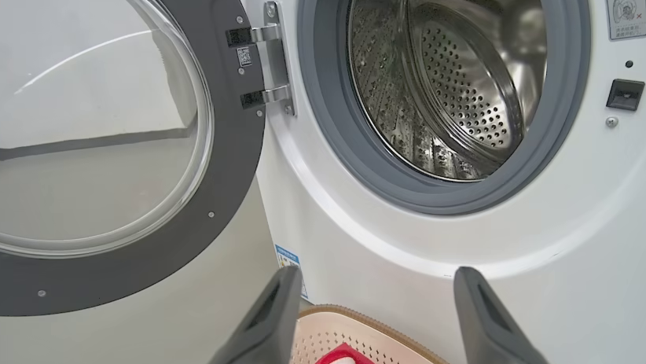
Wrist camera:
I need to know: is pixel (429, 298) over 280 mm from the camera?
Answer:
yes
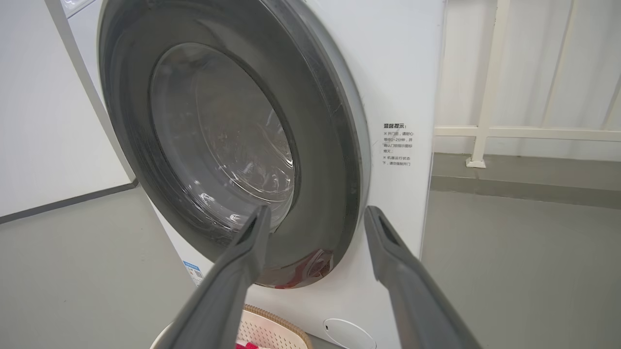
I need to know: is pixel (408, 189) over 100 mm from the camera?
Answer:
yes
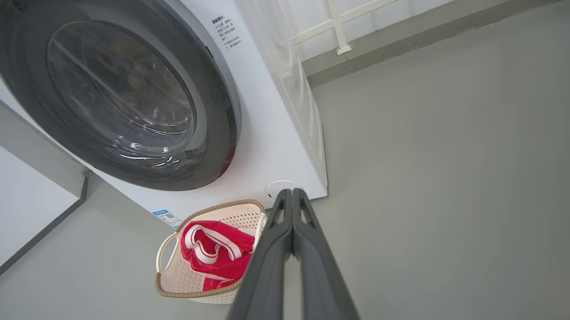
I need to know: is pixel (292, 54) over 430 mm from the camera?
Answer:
yes
